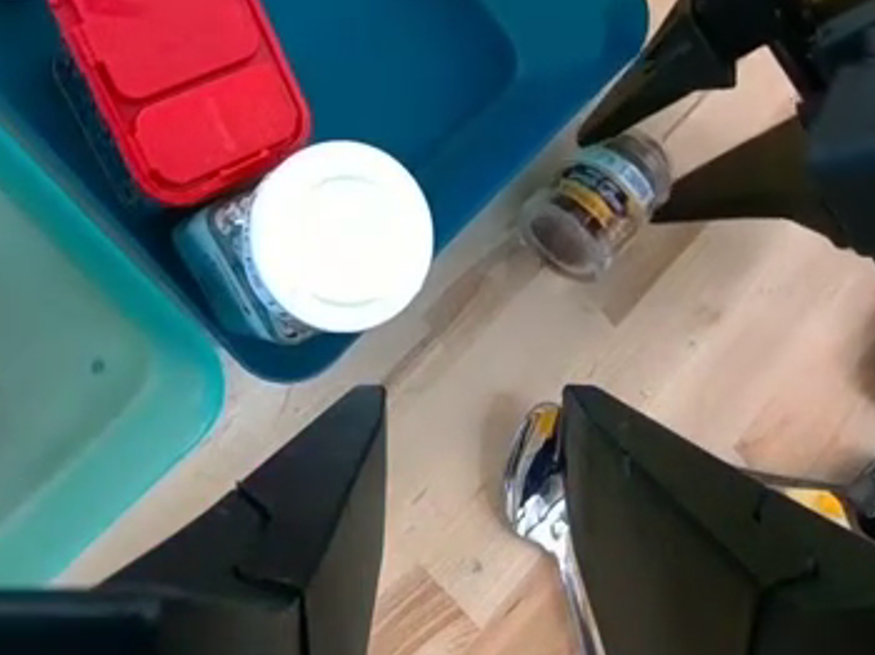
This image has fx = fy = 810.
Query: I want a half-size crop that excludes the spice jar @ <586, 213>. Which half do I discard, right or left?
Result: Right
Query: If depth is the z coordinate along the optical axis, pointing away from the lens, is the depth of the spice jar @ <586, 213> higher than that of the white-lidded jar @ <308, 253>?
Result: Yes
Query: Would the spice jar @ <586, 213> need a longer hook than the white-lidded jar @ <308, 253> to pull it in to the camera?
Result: Yes
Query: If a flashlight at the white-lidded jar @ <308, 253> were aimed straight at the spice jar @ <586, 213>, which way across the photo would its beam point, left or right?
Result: Right
